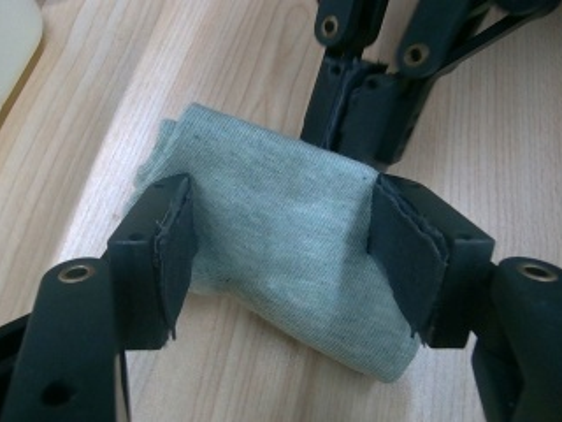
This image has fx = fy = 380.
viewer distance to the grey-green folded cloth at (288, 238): 9.1 cm.
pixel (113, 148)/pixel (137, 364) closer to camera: Pixel (137, 364).
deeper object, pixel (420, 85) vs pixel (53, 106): Pixel (53, 106).
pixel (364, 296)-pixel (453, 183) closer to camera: Pixel (364, 296).
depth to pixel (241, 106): 14.8 cm.
